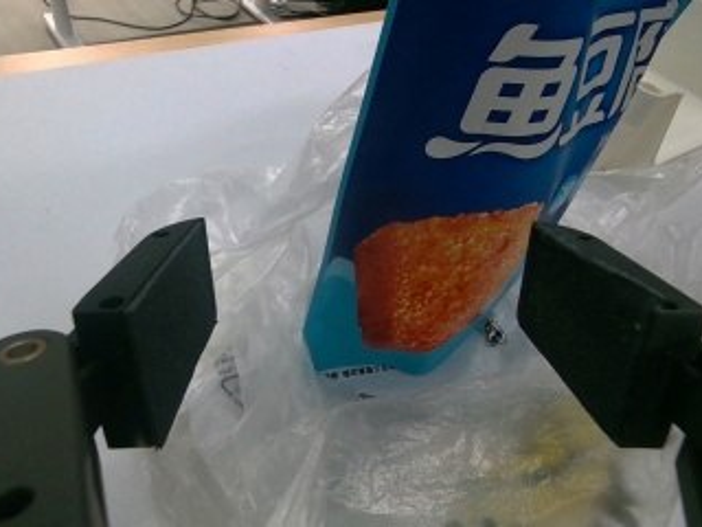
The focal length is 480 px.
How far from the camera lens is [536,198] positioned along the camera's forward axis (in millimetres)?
162

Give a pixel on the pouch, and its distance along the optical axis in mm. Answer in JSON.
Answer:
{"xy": [463, 187], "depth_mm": 144}

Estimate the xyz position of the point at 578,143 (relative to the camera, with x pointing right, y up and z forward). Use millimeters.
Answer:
(78, 41, 165)

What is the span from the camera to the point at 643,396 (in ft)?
0.26

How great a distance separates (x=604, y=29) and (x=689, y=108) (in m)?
0.51

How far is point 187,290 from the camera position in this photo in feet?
0.31

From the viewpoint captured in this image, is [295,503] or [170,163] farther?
[170,163]

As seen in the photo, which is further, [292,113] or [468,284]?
[292,113]

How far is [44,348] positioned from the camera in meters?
0.07

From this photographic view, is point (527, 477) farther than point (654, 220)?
No

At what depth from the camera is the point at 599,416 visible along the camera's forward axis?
0.287 feet

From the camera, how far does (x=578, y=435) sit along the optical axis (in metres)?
0.23

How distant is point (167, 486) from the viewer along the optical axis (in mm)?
179

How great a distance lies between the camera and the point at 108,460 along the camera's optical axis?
0.590 feet

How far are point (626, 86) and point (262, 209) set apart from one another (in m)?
0.19

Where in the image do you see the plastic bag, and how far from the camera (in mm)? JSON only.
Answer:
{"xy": [244, 220], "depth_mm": 270}

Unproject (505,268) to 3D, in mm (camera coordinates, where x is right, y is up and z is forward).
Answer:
(63, -2, 197)

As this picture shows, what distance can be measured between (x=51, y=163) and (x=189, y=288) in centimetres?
24.0

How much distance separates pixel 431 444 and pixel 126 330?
0.567ft
